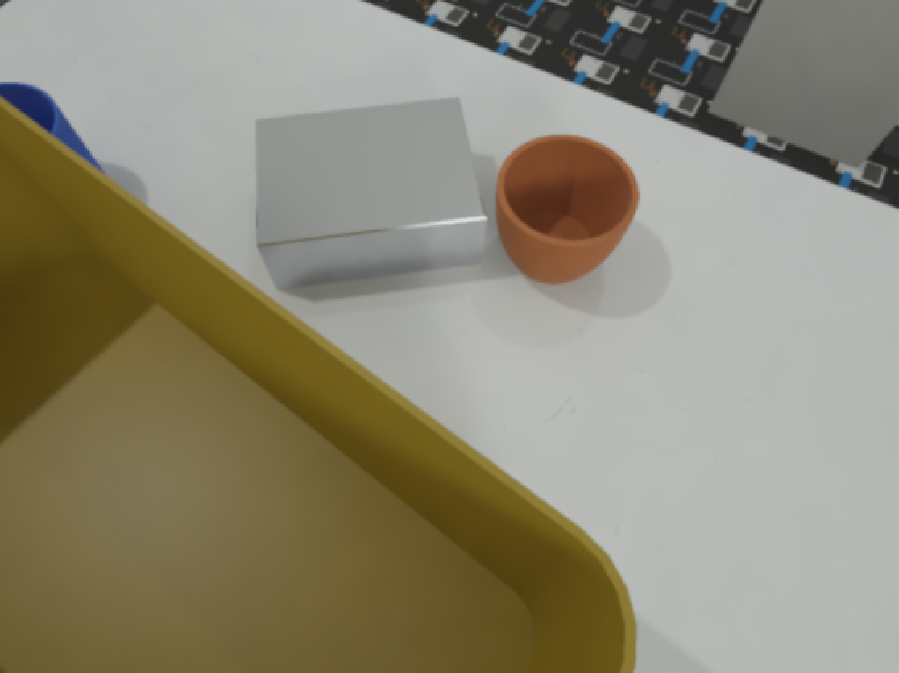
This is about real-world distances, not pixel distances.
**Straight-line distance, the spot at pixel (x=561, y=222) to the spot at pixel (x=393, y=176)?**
9.7 centimeters

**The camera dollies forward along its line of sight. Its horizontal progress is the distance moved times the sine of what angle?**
26 deg

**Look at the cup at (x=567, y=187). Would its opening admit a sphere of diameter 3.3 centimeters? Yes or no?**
Yes

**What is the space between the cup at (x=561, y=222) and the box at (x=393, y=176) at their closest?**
0.6 centimeters

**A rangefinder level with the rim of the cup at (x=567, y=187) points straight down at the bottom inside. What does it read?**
4.8 centimeters

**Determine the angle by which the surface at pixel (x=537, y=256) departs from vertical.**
5 deg

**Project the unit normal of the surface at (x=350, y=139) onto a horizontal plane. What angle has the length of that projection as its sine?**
0 deg

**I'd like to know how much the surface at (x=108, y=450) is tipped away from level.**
0 deg

